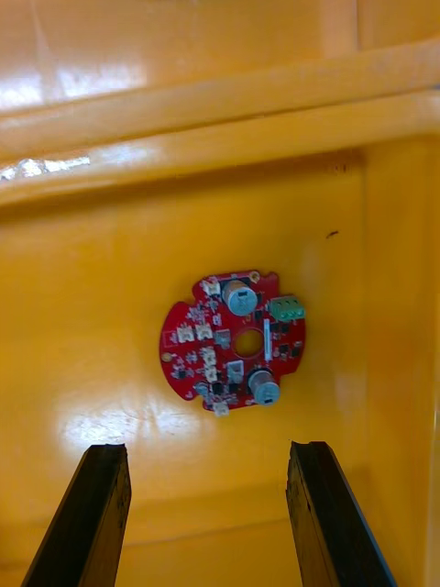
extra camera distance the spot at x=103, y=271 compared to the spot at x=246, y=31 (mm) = 34
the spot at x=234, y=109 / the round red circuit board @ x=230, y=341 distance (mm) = 130
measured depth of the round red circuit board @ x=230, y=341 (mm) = 215
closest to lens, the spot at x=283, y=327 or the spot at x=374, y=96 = spot at x=374, y=96
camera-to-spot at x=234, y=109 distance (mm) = 127
